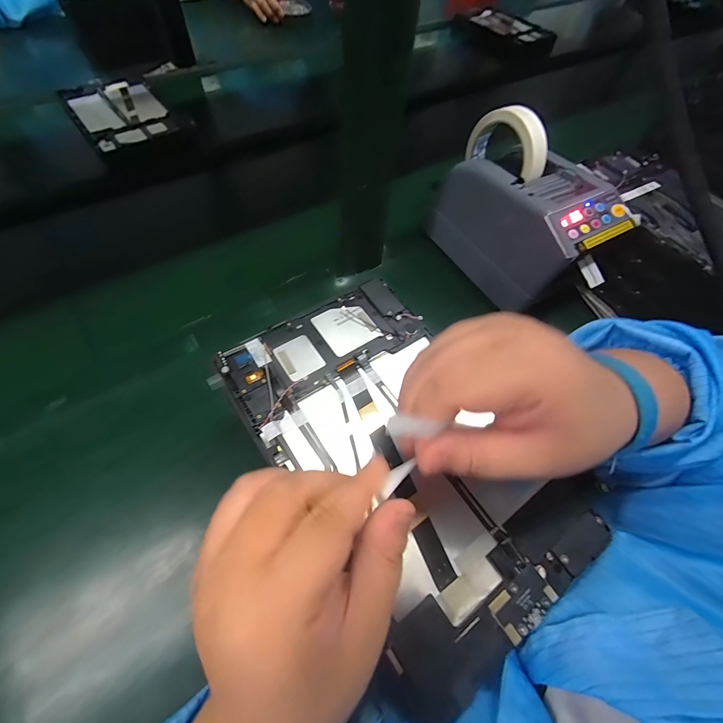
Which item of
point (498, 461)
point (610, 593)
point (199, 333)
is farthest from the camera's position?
point (199, 333)

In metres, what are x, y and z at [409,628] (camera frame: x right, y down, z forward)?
(0.025, 0.137, 0.178)

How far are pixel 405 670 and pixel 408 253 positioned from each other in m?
0.432

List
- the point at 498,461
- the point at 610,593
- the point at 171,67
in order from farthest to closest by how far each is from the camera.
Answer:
the point at 171,67 → the point at 610,593 → the point at 498,461

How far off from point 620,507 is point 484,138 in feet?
1.406

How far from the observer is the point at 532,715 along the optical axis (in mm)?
154

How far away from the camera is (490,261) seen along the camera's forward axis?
16.68 inches

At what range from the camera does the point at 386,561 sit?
0.449ft

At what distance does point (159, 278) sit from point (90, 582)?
454 mm

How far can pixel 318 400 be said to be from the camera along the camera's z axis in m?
0.236

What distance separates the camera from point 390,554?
0.452 ft

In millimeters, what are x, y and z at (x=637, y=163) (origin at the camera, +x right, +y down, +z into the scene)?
(367, -264, 463)

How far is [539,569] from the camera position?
0.645 ft

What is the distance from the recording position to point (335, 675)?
11.9 cm

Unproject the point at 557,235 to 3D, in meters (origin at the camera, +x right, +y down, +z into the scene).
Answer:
(0.192, -0.123, 0.340)

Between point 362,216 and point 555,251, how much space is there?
0.777 feet

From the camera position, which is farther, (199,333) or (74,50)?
(74,50)

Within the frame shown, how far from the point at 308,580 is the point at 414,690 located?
0.339ft

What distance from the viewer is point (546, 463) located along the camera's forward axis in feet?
0.463

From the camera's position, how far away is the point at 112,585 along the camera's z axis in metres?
0.280

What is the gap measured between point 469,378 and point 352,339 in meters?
0.139

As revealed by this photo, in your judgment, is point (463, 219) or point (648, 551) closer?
point (648, 551)

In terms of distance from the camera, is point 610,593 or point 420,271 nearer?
point 610,593
